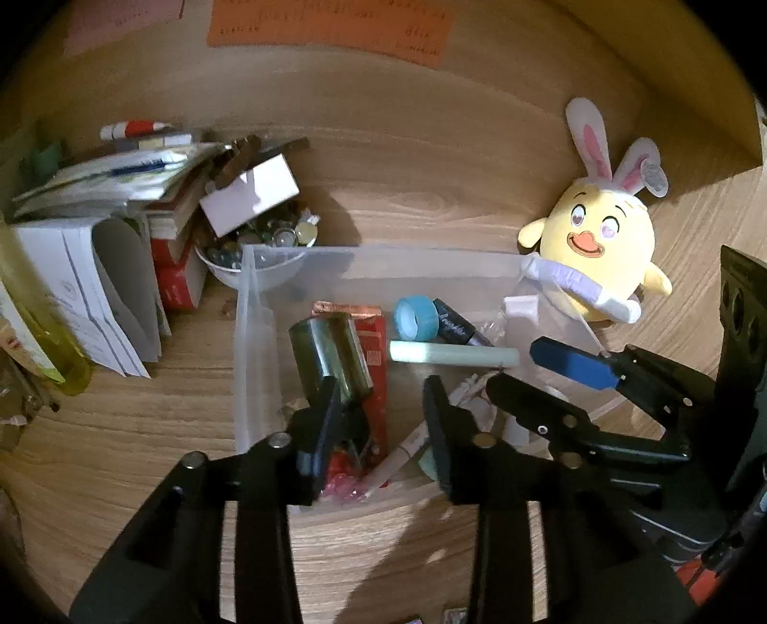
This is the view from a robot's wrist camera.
1. Rotate the picture 90 degrees clockwise. Does the yellow chick plush end up below or above the teal tape roll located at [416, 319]?
Below.
2. Is the claim 'the yellow chick plush is not on the left side of the photo' correct?
Yes.
